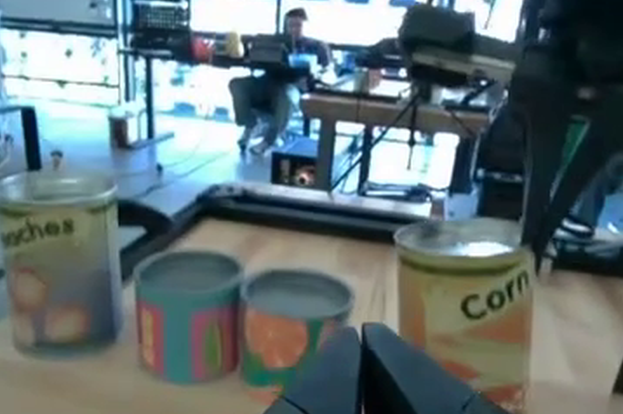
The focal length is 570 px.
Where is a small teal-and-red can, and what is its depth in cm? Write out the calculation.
Location: (188, 279)
Edges: (187, 251), (187, 383)
Size in pixels = 383 - 251 = 132 px
Actual size ≈ 8.3 cm
Distance from the camera = focal length × actual size / size in pixels = 570 × 8.3 / 132 = 35.8 cm
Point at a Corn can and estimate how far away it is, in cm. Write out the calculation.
Location: (467, 268)
Edges: (399, 317), (531, 317)
Size in pixels = 531 - 399 = 132 px
Actual size ≈ 6.1 cm
Distance from the camera = focal length × actual size / size in pixels = 570 × 6.1 / 132 = 26.3 cm
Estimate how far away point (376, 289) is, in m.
0.559
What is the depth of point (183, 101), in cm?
429.4
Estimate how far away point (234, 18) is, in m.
3.882
